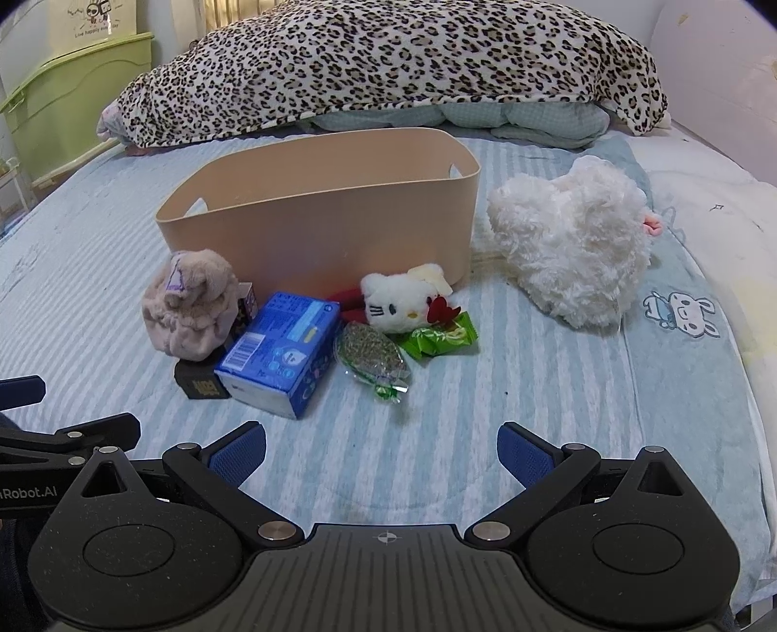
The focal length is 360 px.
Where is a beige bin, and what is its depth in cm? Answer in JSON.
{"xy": [314, 214], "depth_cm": 25.9}
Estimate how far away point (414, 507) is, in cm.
21.4
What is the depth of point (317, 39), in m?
0.57
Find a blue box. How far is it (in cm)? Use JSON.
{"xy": [273, 369], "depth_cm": 24.4}
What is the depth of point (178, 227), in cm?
25.5
